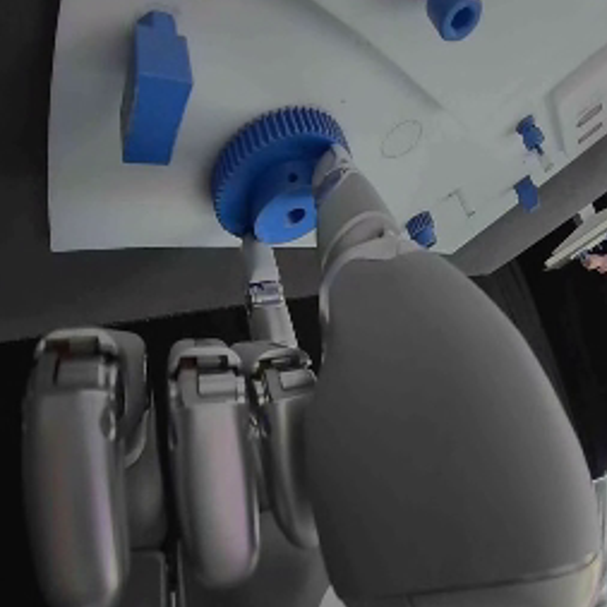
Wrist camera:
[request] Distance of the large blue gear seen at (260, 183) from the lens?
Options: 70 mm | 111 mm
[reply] 111 mm
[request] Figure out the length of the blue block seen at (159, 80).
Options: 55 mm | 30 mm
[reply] 30 mm
